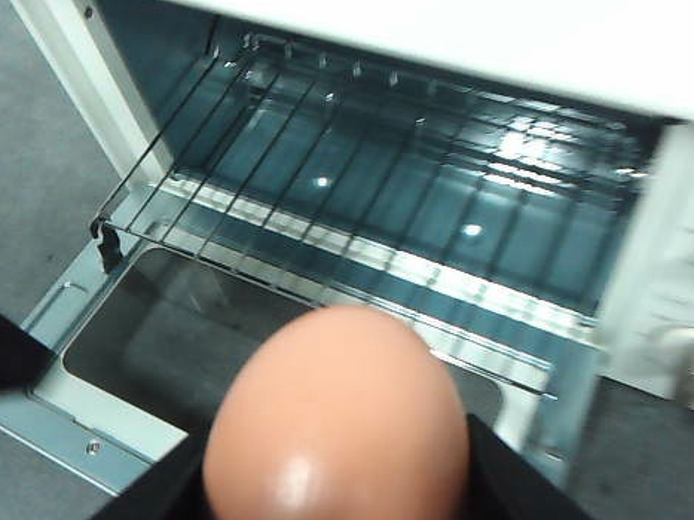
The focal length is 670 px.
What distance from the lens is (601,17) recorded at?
8.29 inches

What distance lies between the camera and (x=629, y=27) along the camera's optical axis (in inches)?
8.15

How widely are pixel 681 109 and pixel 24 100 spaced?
1.631 ft

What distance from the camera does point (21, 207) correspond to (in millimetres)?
472

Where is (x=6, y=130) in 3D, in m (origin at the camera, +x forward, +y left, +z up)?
(0.518, 0.263, 0.101)

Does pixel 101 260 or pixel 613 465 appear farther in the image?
pixel 101 260

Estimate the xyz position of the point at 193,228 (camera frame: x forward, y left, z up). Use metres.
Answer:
(0.426, 0.098, 0.020)

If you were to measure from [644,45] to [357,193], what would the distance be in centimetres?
22.2

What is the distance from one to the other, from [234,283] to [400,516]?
1.118 ft

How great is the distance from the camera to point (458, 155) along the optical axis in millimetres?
404

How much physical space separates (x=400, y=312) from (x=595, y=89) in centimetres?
19.3

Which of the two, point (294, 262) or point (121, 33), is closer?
point (121, 33)

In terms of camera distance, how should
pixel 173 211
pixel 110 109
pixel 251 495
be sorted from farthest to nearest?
pixel 173 211, pixel 110 109, pixel 251 495

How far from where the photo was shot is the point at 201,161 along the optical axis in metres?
0.412

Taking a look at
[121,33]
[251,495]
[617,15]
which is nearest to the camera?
[251,495]

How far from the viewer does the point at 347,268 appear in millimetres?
373

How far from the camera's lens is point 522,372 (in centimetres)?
34.7

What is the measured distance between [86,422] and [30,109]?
0.281 meters

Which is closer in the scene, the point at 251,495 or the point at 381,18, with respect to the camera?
the point at 251,495

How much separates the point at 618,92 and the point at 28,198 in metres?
0.413

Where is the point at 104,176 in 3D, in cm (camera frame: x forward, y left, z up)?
(48.0, 17.4, 6.0)

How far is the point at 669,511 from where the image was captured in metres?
0.318

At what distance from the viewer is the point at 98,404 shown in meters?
0.377
